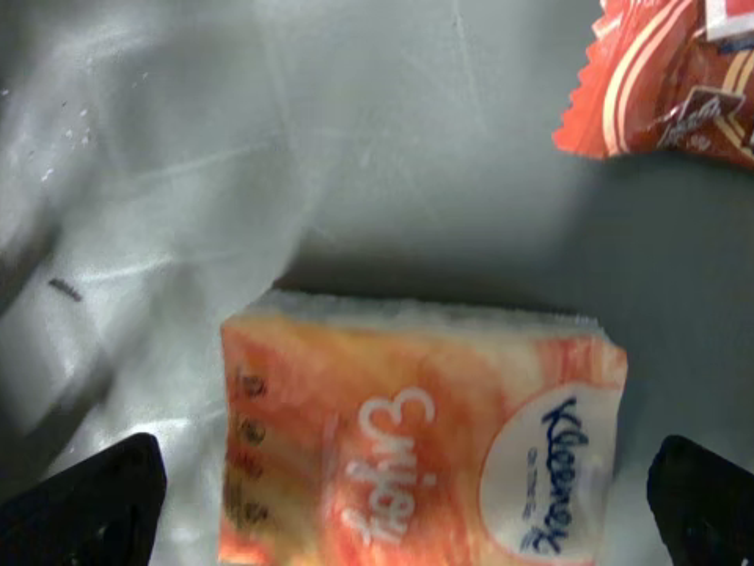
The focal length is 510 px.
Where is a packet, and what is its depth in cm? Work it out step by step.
Location: (423, 414)
Edge pixels: (228, 427), (615, 433)
Size in pixels = sqrt((615 - 228)**2 + (433 - 427)**2) = 387 px
Real size ~ 6.8 cm
Distance from the camera = focal length * real size / size in pixels = 510 * 6.8 / 387 = 9.0 cm
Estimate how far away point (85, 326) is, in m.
0.117
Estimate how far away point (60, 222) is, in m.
0.111
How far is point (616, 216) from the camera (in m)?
0.107
